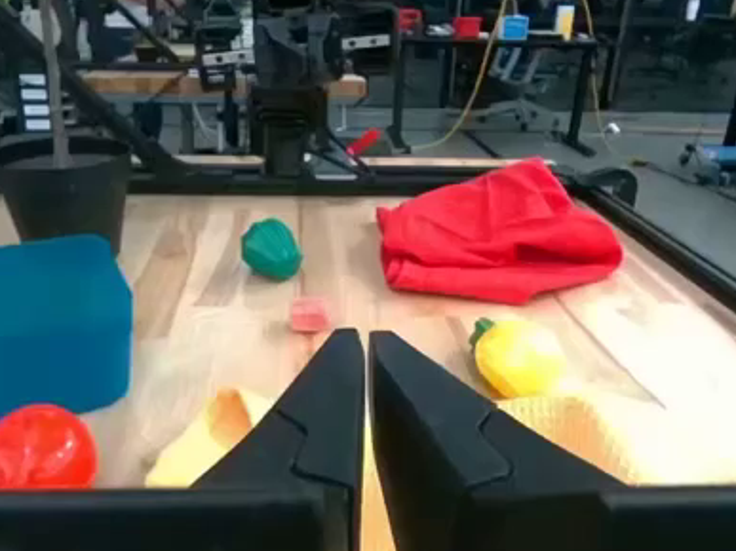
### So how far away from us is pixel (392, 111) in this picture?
Looks like 4433 mm.

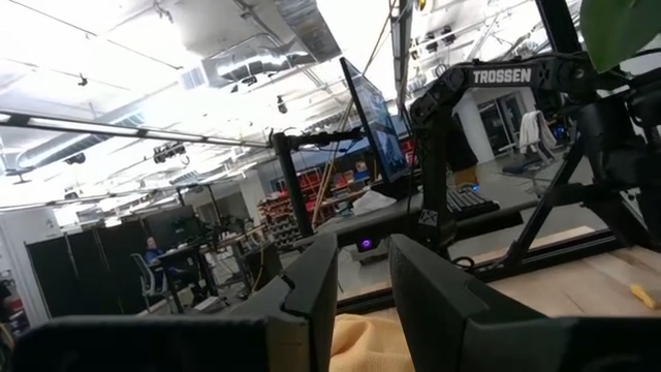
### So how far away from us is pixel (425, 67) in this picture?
Looks like 4973 mm.

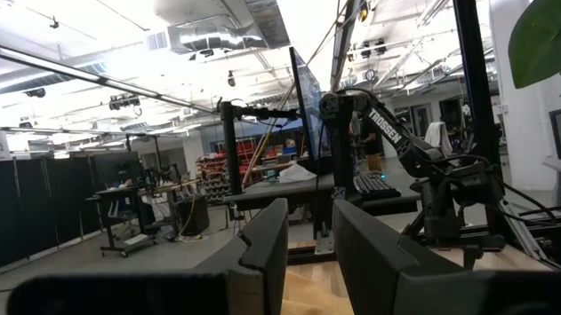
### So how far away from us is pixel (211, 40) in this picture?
Looks like 3785 mm.

